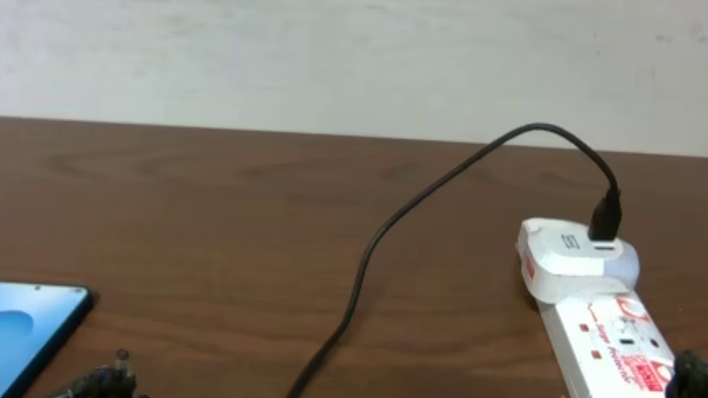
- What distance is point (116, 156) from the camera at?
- 559 mm
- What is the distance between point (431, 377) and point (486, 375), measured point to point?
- 33 mm
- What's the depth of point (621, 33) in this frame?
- 536 mm
